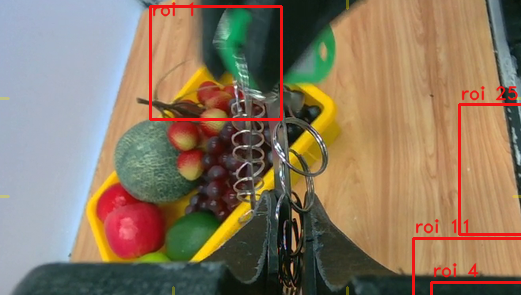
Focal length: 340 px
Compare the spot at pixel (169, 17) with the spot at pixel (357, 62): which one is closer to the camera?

the spot at pixel (357, 62)

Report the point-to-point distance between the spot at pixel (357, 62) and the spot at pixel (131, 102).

488 mm

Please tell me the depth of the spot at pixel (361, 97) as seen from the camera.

431 mm

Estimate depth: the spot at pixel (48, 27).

709 mm

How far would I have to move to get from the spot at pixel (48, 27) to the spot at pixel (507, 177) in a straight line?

803 mm

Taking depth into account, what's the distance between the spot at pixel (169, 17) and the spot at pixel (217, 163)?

509 mm

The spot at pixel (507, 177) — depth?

304 mm

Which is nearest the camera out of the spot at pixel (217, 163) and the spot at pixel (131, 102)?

the spot at pixel (217, 163)

